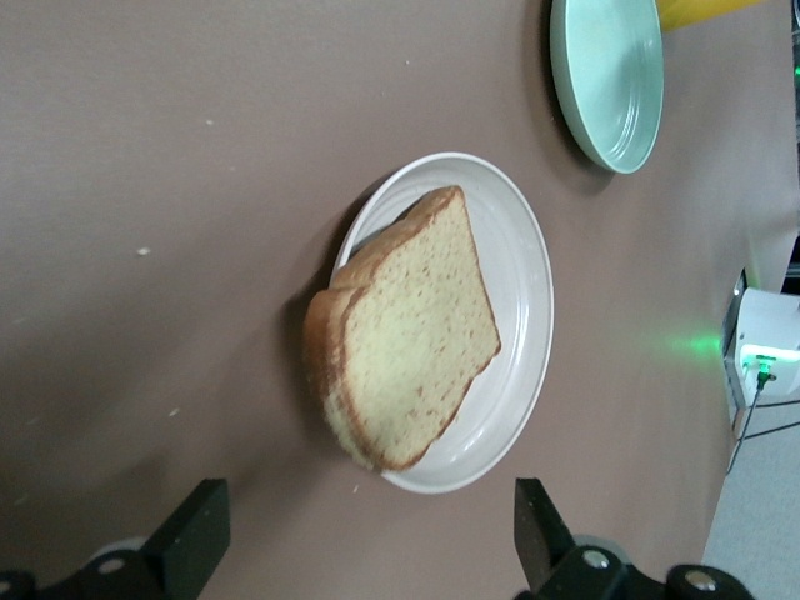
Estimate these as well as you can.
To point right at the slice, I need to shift one centimetre right and four centimetres up.
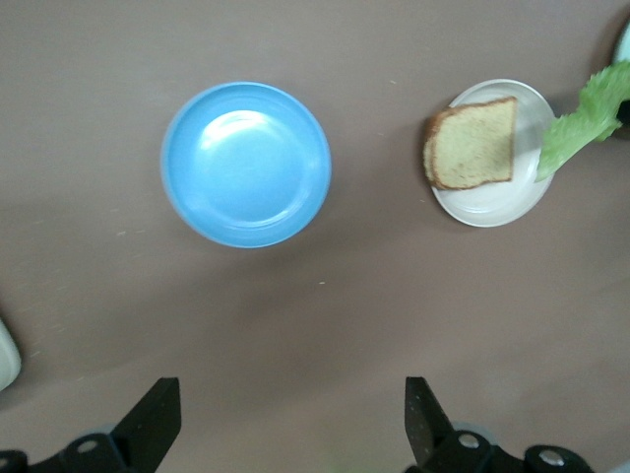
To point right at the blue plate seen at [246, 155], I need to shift eight centimetres left and fourteen centimetres up.
